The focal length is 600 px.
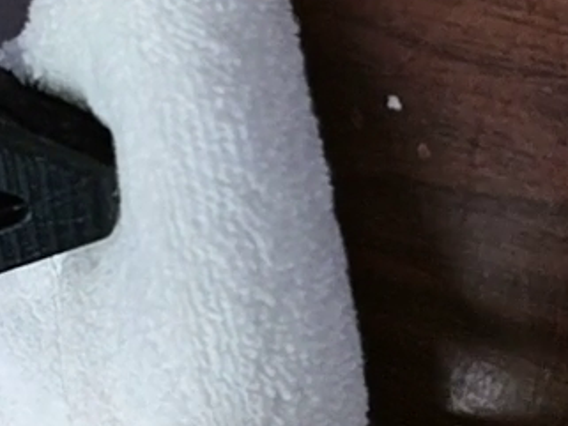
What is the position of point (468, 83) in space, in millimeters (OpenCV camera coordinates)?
(25, -17, 76)

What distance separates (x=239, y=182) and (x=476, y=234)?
0.107 ft

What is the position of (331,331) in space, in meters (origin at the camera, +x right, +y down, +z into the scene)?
(0.006, 0.015, 0.076)

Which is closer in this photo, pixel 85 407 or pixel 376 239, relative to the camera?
pixel 376 239

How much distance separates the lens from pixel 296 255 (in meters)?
0.074

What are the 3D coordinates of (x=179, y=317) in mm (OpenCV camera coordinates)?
(-13, 14, 77)

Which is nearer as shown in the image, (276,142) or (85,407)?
(276,142)

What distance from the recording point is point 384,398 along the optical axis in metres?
0.092

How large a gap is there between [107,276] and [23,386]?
6.5 cm

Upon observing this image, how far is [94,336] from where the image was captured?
11.4cm

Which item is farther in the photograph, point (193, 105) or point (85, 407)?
point (85, 407)

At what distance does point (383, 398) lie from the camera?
0.092 meters

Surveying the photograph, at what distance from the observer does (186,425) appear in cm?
7.9

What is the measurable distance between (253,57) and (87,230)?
0.046 metres

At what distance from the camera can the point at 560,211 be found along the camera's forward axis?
0.232 ft

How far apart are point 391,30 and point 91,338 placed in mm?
82

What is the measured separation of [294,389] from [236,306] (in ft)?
0.043

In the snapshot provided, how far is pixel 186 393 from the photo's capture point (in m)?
0.078

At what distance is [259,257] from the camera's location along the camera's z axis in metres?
0.073

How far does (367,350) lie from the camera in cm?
9.3
